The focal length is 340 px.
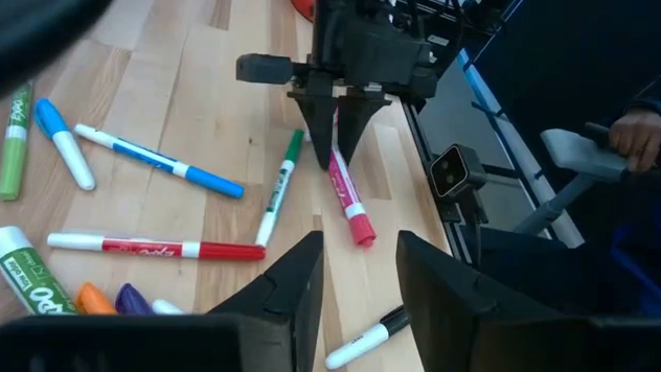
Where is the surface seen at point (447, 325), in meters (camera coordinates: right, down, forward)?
(0.025, 0.030, 0.071)

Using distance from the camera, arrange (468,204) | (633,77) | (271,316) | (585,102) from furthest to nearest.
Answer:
(585,102) > (633,77) > (468,204) > (271,316)

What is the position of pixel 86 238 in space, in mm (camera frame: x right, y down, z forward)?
(-160, 35, 220)

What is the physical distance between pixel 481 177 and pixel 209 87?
289 millimetres

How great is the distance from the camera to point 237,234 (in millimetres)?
264

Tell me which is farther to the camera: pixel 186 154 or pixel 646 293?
pixel 646 293

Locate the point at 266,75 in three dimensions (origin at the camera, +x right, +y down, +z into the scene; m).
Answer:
(-0.049, -0.084, 0.258)

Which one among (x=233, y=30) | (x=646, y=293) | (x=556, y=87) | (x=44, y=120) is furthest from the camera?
(x=556, y=87)

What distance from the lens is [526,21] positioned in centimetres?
224.2

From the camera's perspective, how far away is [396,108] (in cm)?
44.5

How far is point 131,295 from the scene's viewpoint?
8.08 inches

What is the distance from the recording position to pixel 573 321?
3.9 cm

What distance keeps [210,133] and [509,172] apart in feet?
6.917

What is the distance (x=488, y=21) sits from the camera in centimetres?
67.5

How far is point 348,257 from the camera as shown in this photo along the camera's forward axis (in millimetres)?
287

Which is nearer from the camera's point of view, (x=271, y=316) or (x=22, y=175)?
(x=271, y=316)

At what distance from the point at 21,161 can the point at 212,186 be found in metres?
0.126

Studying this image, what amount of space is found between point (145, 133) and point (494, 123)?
246.2 centimetres

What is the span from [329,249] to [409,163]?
15.9 centimetres

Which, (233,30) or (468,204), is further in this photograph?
(233,30)

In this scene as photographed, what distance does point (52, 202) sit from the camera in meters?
0.229

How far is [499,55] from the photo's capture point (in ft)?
7.987

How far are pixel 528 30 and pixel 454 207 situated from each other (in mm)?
2454
